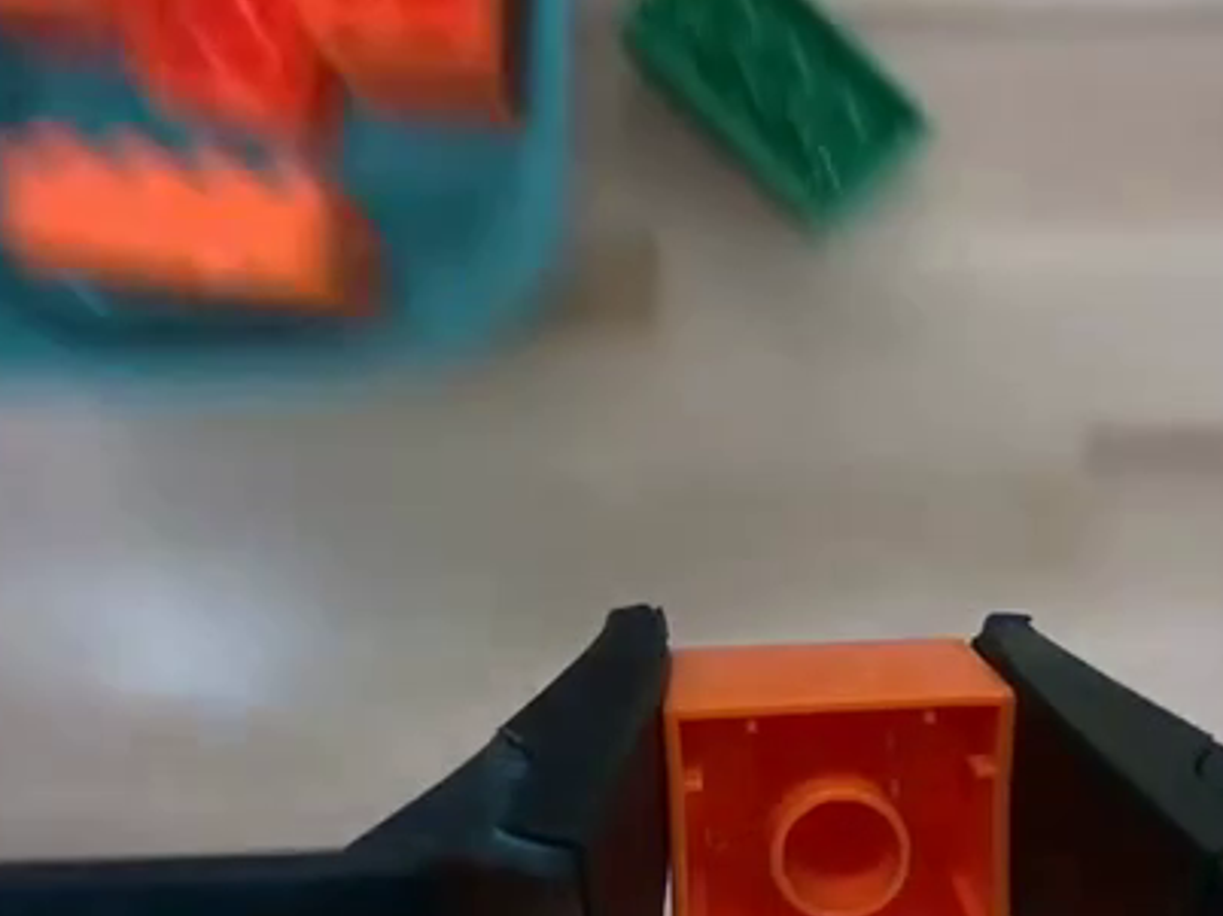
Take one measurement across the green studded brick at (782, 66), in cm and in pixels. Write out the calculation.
Physical size ≈ 3.3 cm
Edge pixels: (712, 137), (828, 21)
Size in pixels = √((828 - 712)² + (137 - 21)²) = 164 px
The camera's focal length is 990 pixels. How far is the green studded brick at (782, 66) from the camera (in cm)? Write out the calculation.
Depth = focal length × physical size / size in pixels = 990 × 3.3 / 164 = 19.9 cm
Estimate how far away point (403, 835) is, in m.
0.061
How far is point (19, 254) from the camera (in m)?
0.192
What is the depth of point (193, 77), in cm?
19.7
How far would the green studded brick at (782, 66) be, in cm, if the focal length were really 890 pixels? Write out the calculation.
Depth = focal length × physical size / size in pixels = 890 × 3.3 / 164 = 17.9 cm
